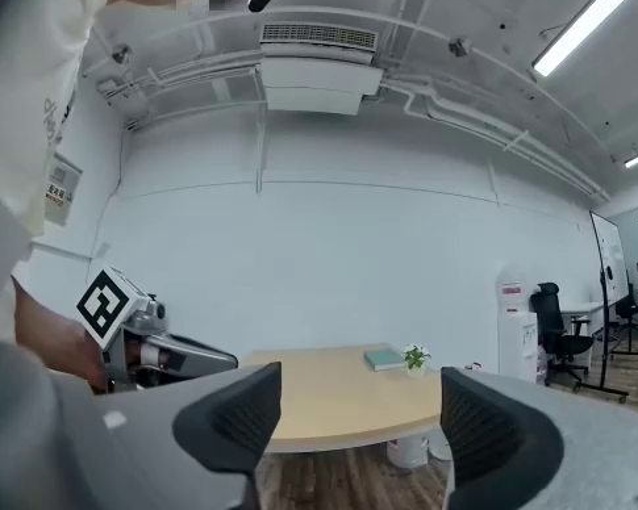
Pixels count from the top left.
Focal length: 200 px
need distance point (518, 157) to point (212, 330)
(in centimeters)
roughly 423.7 centimeters
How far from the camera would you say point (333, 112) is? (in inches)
roughly 65.4 inches
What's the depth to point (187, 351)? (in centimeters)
roughly 18.8 centimeters
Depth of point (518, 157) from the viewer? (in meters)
roughly 1.889 meters
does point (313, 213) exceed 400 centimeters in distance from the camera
no
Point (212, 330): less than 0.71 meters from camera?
no
